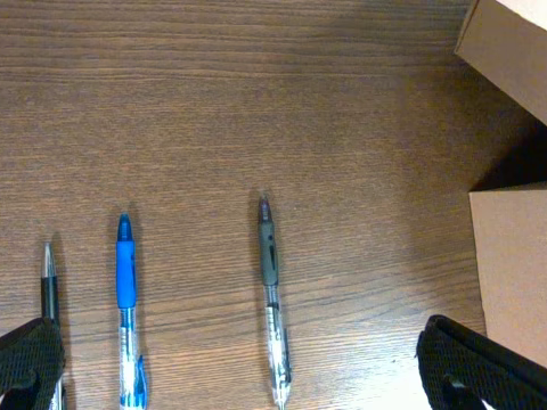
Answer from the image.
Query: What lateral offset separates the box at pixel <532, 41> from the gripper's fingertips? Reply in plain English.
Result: From here, 0.159 metres right.
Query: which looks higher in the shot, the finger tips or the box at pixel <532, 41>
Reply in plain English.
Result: The box at pixel <532, 41> is higher in the shot.
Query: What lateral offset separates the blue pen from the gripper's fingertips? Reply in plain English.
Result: From here, 0.074 metres left.
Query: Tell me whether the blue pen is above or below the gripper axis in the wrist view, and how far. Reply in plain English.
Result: Should be 0.103 metres down.
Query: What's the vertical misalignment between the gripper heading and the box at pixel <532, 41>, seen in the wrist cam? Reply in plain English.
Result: A correction of 0.065 metres up.
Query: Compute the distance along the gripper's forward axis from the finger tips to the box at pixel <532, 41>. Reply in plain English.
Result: About 0.152 metres along the axis.
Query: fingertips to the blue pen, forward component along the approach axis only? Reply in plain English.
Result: Close to 0.101 metres.
